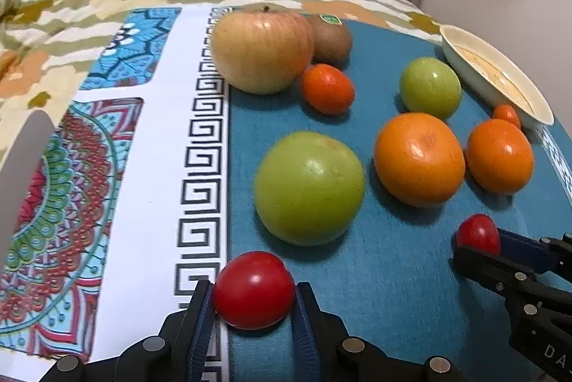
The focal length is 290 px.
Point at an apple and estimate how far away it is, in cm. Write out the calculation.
Location: (310, 177)
Endpoints: (282, 240), (333, 138)
Size in pixels = √((333 - 282)² + (240 - 138)²) = 114 px
Physical size ≈ 5.1 cm
Depth = focal length · physical size / size in pixels = 290 · 5.1 / 114 = 13.0 cm
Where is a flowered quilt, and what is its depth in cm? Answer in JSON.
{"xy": [35, 29], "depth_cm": 59.6}
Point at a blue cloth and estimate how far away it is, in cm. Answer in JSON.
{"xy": [387, 276], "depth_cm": 14.4}
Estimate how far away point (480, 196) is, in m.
0.18
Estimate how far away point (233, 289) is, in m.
0.11
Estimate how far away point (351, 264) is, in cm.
14.7
